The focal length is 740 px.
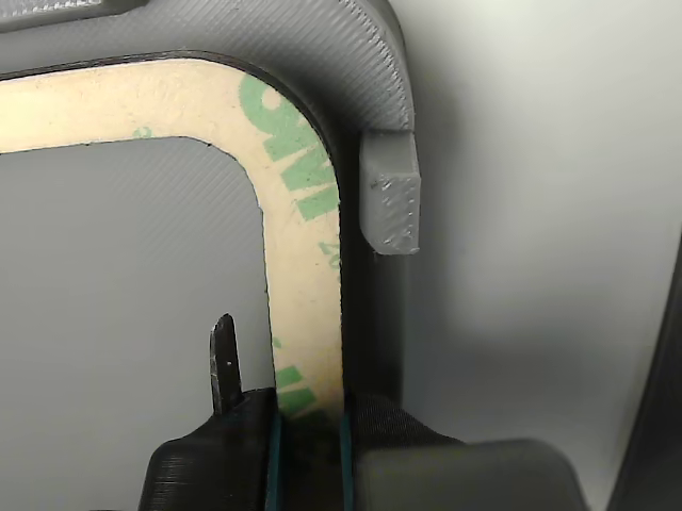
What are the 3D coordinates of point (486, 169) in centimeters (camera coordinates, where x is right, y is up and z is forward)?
(3.2, 2.5, 17.6)

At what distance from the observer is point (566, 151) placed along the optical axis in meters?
0.173

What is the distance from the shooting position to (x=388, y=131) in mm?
120

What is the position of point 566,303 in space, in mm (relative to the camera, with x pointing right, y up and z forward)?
(58, -9, 193)

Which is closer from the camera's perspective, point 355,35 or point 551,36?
point 355,35

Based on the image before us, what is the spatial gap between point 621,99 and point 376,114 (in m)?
0.080

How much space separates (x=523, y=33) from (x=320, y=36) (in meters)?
0.068

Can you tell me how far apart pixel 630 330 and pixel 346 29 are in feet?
0.429

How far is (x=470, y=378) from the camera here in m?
0.206

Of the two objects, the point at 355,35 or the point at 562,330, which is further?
the point at 562,330

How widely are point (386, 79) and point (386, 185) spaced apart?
2.2 centimetres

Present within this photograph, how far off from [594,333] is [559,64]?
7.8 cm

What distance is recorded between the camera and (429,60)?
0.535 feet

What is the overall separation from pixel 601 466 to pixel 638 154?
108 millimetres

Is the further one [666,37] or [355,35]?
[666,37]

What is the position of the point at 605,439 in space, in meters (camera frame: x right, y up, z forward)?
(0.081, -0.053, 0.217)

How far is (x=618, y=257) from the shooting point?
18.6cm

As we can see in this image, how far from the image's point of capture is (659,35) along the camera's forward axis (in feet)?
0.513

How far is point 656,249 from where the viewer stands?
0.607 feet

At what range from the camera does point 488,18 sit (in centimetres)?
15.7

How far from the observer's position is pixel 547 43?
0.160m
